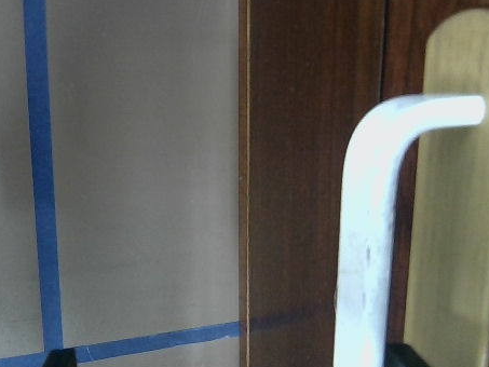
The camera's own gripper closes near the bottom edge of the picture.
1. How far away is the white handle near (368, 274) from the hand's fingertips?
~5.7 centimetres.
